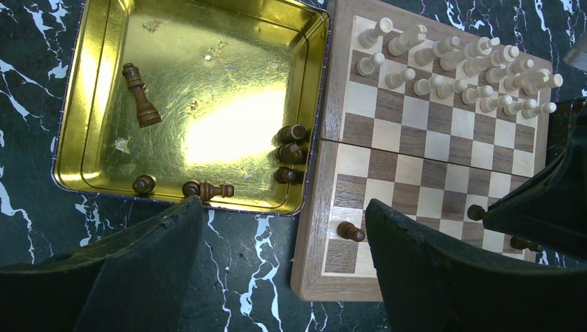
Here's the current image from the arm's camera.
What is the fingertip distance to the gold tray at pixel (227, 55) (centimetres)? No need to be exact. 17 cm
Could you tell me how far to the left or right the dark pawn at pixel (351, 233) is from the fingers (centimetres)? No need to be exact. right: 6 cm
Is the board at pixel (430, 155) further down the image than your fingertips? no
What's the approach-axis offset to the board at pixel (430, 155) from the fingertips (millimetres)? 120 mm
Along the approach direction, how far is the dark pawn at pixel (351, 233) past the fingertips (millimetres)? 42 mm
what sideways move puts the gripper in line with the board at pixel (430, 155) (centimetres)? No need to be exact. right: 15 cm
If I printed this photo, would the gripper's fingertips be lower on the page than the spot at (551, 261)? no
